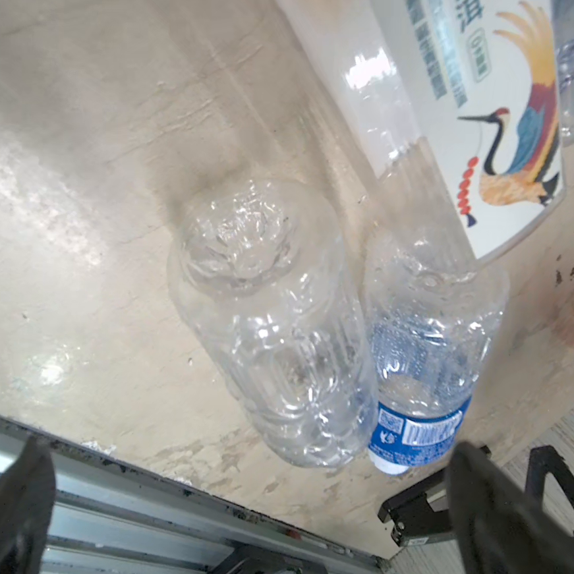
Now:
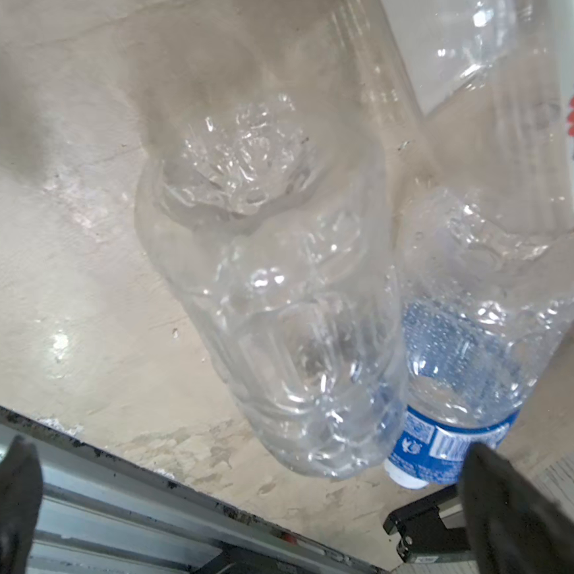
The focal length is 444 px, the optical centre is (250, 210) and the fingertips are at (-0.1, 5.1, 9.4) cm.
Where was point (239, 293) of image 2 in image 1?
[247, 339]
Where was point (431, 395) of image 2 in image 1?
[398, 394]
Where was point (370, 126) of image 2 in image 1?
[334, 190]
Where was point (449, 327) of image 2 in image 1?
[406, 340]
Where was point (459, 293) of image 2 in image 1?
[409, 315]
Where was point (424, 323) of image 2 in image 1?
[388, 338]
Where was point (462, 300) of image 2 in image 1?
[411, 320]
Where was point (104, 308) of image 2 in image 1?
[134, 347]
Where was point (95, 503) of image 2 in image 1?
[124, 512]
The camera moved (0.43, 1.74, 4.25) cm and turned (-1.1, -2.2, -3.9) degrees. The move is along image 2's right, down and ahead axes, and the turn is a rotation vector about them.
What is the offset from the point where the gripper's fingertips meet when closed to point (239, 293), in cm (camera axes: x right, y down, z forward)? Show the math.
Match in image 1: (247, 339)
Lens distortion: small, but non-square pixels can throw off triangulation
Depth by eye ~ 9.2 cm
Right of the camera = (x - centre x) * depth / focal length = (239 - 250) * 9.2 / 444 = -0.2 cm
Down from the camera = (y - centre y) * depth / focal length = (293 - 210) * 9.2 / 444 = 1.7 cm
From the fingertips = (right, down, depth) - fingertips = (-0.2, 1.7, 9.2) - (-0.1, 5.1, 9.4) = (-0.1, -3.4, -0.2) cm
Would closing now pinch that exact spot? no
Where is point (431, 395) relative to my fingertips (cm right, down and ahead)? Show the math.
Match in image 1: (398, 394)
Lens distortion: small
With the camera's turn undone = (398, 394) rotated by (1.1, 2.2, 3.9) degrees = (403, 397)
Shift in x = 403 - 431 = -28 px
Pixels from centre = 403 - 250 = 153 px
Depth = (focal length * move right - pixels from centre * move ahead) / shift = (444 * 0.43 - 153 * 4.25) / (-28) = (190.92 - 650.25) / (-28) = -459.33 / (-28) = 16.4 cm
Right of the camera ~ 6.7 cm
Down from the camera ~ 6.4 cm
From the fingertips = (right, down, depth) - fingertips = (6.7, 6.4, 16.4) - (-0.1, 5.1, 9.4) = (6.8, 1.3, 7.0) cm
Would closing now pinch that exact spot? no
